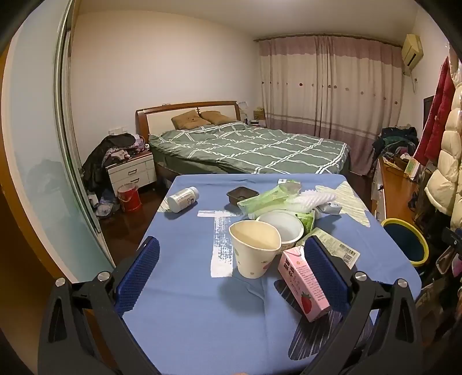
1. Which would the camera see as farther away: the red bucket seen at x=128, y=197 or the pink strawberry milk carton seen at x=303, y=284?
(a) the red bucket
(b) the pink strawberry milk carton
a
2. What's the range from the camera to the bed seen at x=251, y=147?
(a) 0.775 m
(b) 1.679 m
b
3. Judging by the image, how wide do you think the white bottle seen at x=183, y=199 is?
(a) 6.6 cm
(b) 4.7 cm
b
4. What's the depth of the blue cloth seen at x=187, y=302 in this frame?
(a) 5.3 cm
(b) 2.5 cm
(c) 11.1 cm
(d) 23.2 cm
d
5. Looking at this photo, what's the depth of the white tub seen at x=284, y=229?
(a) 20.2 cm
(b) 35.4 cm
b
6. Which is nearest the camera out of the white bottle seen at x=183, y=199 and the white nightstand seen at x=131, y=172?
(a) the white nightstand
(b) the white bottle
b
